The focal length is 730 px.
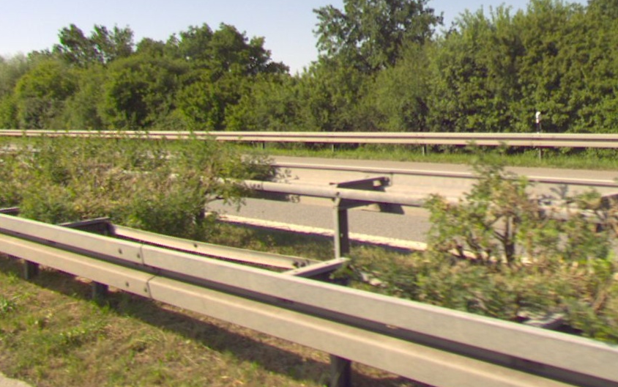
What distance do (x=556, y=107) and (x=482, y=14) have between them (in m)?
6.95

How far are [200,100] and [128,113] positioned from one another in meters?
7.66

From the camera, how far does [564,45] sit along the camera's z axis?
20.6m

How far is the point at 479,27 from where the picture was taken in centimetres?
2329

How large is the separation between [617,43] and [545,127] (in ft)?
10.1

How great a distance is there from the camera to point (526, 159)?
20.6 m

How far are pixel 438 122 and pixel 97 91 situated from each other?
27.7m

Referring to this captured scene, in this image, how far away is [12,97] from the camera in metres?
57.2

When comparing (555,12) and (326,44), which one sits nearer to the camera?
(555,12)

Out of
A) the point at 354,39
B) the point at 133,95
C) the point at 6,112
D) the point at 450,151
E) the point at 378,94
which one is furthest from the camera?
the point at 6,112

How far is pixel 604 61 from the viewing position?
18717 mm

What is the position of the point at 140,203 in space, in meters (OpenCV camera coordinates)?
(-2.32, 0.11, 11.08)

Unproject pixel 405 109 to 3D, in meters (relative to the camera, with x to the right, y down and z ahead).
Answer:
(3.24, -2.71, 24.33)

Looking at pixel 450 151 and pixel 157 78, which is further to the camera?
pixel 157 78

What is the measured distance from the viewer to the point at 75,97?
177ft

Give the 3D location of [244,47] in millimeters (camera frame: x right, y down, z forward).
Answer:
(-6602, -14823, 77762)

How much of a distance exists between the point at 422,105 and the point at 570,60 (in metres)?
5.76

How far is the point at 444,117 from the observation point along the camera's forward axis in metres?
23.3

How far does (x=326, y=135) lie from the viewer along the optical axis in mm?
29106

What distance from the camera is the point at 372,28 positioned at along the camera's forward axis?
41863 mm

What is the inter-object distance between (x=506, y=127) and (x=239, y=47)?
59.5 metres

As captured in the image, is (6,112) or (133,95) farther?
(6,112)

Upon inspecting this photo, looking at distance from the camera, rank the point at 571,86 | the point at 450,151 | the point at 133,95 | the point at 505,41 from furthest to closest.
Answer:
1. the point at 133,95
2. the point at 450,151
3. the point at 505,41
4. the point at 571,86
